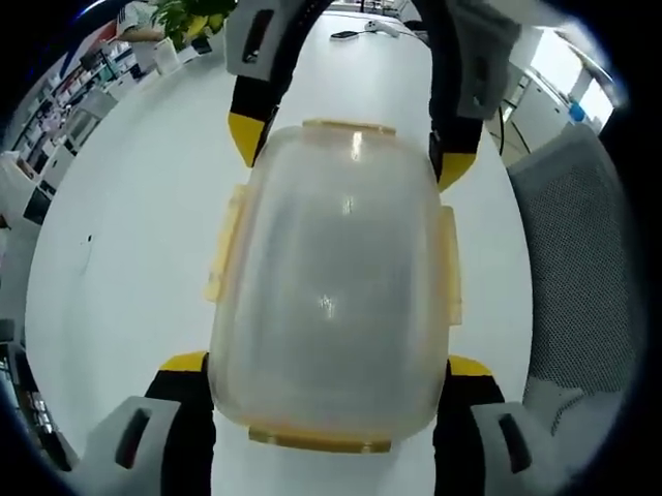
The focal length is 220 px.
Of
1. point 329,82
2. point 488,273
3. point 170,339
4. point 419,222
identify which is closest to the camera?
point 419,222

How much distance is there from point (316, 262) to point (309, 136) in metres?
0.075

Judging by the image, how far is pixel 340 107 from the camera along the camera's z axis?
24.0 centimetres

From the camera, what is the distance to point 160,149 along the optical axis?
228 mm

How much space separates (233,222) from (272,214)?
2.0cm

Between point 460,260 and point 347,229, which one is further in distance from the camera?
point 460,260

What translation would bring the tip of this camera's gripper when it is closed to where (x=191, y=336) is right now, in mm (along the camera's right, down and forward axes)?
(-111, 17, 25)

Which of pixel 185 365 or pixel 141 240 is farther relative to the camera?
pixel 141 240

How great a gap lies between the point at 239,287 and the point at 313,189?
0.057 m

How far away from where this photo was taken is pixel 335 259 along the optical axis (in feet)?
0.298

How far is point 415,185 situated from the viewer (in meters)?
0.104

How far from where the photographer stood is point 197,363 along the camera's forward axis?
0.252 ft

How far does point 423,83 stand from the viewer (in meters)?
0.287

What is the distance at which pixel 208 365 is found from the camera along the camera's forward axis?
8.0 centimetres

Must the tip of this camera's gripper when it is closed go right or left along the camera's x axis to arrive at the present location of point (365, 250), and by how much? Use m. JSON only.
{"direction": "right", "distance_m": 0.019}

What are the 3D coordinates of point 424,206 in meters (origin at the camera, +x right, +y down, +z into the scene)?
(0.049, -0.025, 0.101)

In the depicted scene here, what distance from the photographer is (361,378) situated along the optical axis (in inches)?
2.96

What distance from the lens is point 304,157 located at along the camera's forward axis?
0.354 feet

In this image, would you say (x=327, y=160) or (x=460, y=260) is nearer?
(x=327, y=160)

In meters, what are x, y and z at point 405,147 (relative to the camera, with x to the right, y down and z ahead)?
(0.047, -0.064, 0.113)

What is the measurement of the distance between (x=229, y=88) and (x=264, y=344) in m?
0.418

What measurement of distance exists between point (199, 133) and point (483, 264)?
379mm

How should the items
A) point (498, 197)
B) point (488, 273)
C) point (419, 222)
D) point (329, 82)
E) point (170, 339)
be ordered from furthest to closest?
point (329, 82), point (498, 197), point (488, 273), point (170, 339), point (419, 222)

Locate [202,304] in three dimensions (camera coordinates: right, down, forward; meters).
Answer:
(-0.105, 0.041, 0.159)

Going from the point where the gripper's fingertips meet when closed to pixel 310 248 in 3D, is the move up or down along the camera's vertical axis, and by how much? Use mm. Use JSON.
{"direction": "up", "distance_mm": 53}

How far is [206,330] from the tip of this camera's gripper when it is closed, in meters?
0.101

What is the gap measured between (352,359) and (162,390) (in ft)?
0.249
